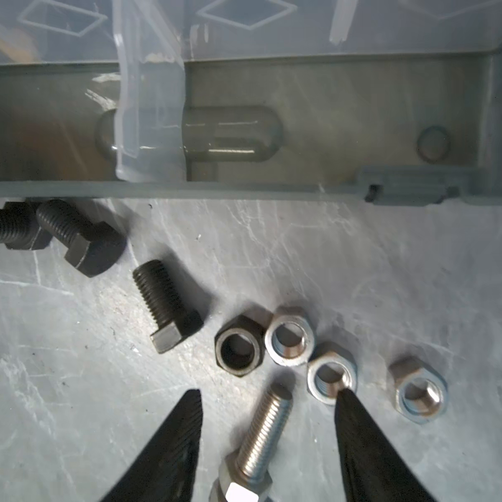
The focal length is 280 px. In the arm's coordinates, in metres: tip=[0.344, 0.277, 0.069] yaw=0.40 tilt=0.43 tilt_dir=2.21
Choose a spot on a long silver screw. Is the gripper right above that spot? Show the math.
Long silver screw: at (265, 430)
Where the gripper would land: (275, 351)
Gap right in the picture: about -0.005 m
Gap up in the picture: about -0.037 m
Picture right, in the arm's axes = (cos(yaw), sin(yaw)) = (cos(0.40), sin(0.40)) = (0.921, 0.389)
Picture up, in the arm's axes = (-sin(yaw), cos(yaw)) = (-0.389, 0.921)
Move = gap right * picture right + gap up * picture up = -0.005 * (0.921, 0.389) + (-0.037) * (-0.389, 0.921) = (0.010, -0.036) m
New position = tip + move = (0.344, 0.277) + (0.010, -0.036) = (0.354, 0.241) m
Length of the move = sqrt(0.010^2 + (-0.036)^2) = 0.037 m
Lined up (within 0.02 m)? 0.037 >= 0.02, so no
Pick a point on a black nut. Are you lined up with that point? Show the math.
Black nut: at (239, 347)
Where the gripper would land: (275, 351)
Gap right in the picture: about -0.020 m
Gap up in the picture: about -0.004 m
Picture right, in the arm's axes = (cos(yaw), sin(yaw)) = (cos(0.40), sin(0.40)) = (0.921, 0.389)
Picture up, in the arm's axes = (-sin(yaw), cos(yaw)) = (-0.389, 0.921)
Move = gap right * picture right + gap up * picture up = -0.020 * (0.921, 0.389) + (-0.004) * (-0.389, 0.921) = (-0.017, -0.011) m
New position = tip + move = (0.344, 0.277) + (-0.017, -0.011) = (0.327, 0.266) m
Length of the move = sqrt((-0.017)^2 + (-0.011)^2) = 0.02025 m
Lined up (within 0.02 m)? 0.02025 >= 0.02, so no
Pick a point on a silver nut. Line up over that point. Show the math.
Silver nut: at (332, 373)
Where the gripper would land: (275, 351)
Gap right in the picture: about 0.028 m
Gap up in the picture: about -0.014 m
Picture right, in the arm's axes = (cos(yaw), sin(yaw)) = (cos(0.40), sin(0.40)) = (0.921, 0.389)
Picture up, in the arm's axes = (-sin(yaw), cos(yaw)) = (-0.389, 0.921)
Move = gap right * picture right + gap up * picture up = 0.028 * (0.921, 0.389) + (-0.014) * (-0.389, 0.921) = (0.031, -0.002) m
New position = tip + move = (0.344, 0.277) + (0.031, -0.002) = (0.375, 0.275) m
Length of the move = sqrt(0.031^2 + (-0.002)^2) = 0.031 m
Lined up before moving (within 0.02 m)? 0.031 >= 0.02, so no
